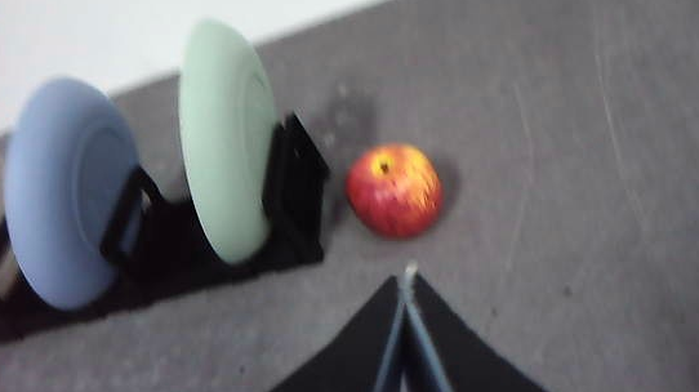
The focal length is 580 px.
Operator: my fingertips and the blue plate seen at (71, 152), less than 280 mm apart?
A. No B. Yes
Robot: A
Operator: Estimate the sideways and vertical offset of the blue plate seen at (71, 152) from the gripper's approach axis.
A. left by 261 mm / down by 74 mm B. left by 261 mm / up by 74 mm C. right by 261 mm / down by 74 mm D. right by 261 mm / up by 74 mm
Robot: A
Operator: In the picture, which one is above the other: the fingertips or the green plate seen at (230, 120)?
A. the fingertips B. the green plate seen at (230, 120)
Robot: B
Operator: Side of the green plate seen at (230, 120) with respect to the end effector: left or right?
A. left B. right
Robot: A
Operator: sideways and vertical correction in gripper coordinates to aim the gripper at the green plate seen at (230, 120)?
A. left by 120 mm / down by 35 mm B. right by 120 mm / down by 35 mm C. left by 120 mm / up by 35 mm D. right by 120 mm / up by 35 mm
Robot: A
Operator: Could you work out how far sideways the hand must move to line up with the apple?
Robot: Left by 11 mm.
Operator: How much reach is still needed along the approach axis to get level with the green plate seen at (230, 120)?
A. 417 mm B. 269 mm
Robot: B
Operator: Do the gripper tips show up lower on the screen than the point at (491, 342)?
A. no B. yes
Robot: A
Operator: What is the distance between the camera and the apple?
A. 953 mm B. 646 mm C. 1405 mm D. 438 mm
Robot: D
